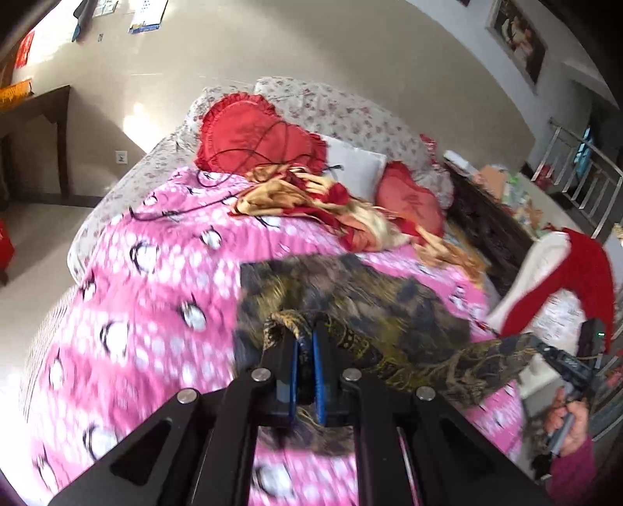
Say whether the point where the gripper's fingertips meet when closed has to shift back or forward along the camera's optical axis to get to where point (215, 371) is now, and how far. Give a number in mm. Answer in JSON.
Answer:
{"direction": "forward", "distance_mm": 119}

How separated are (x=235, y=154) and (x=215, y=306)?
532mm

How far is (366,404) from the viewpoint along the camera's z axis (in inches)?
2.47

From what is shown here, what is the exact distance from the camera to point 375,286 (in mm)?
390

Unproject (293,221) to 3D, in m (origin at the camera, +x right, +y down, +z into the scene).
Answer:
(-0.015, -0.081, 0.433)

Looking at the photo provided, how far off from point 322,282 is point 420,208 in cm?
78.4

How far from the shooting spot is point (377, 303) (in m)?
0.372

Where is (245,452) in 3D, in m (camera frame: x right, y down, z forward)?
(-0.014, 0.049, 0.047)

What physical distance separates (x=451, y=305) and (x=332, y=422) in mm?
535

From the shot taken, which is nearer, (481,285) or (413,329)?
(413,329)

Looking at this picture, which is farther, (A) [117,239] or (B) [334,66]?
(B) [334,66]

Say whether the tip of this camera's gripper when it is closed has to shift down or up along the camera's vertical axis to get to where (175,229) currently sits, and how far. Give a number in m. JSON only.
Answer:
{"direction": "up", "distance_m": 0.093}

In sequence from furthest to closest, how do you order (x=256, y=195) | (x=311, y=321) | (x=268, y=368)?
1. (x=256, y=195)
2. (x=311, y=321)
3. (x=268, y=368)

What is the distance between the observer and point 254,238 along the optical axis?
381mm

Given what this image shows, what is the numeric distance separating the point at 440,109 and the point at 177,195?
57.82 inches

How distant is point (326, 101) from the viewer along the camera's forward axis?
762mm

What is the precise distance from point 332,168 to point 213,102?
50.4 centimetres

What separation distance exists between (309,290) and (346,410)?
0.275 metres

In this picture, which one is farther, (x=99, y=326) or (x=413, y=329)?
(x=413, y=329)

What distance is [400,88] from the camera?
0.938m

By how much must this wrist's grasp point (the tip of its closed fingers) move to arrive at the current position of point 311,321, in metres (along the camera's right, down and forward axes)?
(0.005, -0.008, -0.019)

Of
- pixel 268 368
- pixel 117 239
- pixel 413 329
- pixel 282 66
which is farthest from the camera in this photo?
pixel 282 66

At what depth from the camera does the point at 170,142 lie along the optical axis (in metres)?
0.743

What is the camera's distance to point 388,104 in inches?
39.34

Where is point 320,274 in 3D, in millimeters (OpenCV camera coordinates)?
(29, 13, 363)

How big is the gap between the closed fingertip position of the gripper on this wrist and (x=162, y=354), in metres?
0.195

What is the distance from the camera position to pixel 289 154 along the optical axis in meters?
0.690
